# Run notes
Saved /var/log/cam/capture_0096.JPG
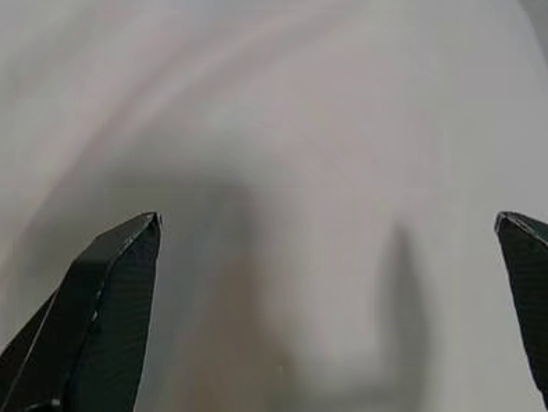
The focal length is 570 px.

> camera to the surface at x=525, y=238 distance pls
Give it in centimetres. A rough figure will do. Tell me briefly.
Approximately 9 cm.
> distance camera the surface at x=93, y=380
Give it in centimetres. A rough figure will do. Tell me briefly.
8 cm, roughly.
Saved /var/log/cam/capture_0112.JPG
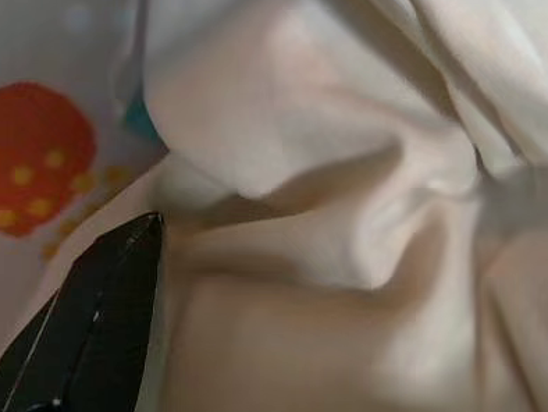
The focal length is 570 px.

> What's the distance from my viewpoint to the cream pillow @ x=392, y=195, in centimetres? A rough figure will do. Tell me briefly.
About 9 cm from the camera.
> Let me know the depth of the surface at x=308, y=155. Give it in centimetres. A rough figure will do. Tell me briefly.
Somewhere near 9 cm.
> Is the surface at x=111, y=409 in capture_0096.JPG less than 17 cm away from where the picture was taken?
Yes.
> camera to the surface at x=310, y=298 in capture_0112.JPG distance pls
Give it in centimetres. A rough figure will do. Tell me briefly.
Estimated at 9 cm.
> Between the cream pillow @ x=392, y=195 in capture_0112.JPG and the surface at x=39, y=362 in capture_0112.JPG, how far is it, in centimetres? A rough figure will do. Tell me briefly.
Best guess: 6 cm.
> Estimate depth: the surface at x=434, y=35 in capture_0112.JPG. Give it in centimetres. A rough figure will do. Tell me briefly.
8 cm or so.
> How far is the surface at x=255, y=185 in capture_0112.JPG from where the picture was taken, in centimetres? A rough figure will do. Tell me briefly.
9 cm.
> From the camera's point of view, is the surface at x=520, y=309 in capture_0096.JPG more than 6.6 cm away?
Yes.
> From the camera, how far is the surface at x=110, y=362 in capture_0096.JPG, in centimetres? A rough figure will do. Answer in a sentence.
It's 8 cm away.
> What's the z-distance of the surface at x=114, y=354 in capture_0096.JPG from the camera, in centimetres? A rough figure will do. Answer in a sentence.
The camera is 9 cm from the surface at x=114, y=354 in capture_0096.JPG.
